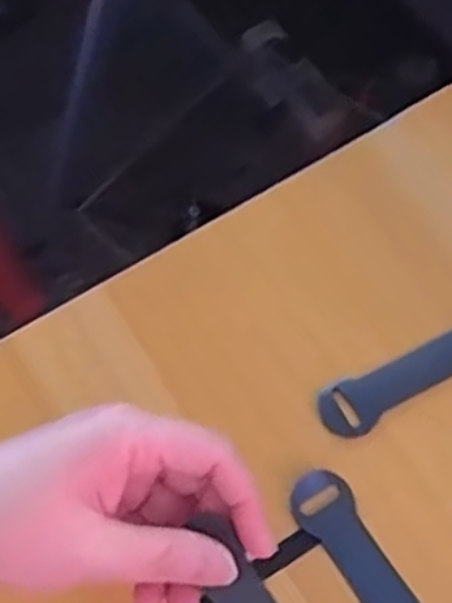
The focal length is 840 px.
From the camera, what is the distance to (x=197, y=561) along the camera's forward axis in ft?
0.97

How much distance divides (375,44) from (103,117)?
0.43 meters

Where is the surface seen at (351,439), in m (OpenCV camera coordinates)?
(0.056, 0.061, 0.374)

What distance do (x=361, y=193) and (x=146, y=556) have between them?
0.766 ft

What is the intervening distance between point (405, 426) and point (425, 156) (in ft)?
0.52

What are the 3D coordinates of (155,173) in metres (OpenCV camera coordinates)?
(-0.078, -0.141, 0.928)

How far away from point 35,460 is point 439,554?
0.574 feet

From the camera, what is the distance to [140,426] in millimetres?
293

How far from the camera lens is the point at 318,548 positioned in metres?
0.35

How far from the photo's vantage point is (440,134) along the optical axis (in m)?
0.46

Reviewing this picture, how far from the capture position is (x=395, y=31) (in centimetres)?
113.1

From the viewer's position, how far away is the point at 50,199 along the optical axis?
0.84 meters

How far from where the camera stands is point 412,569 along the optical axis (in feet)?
1.15

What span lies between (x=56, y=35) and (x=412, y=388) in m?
0.88

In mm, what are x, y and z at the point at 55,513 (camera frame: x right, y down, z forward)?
(-58, 73, 288)

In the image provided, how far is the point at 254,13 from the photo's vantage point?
1.11 metres

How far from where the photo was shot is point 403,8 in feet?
3.67
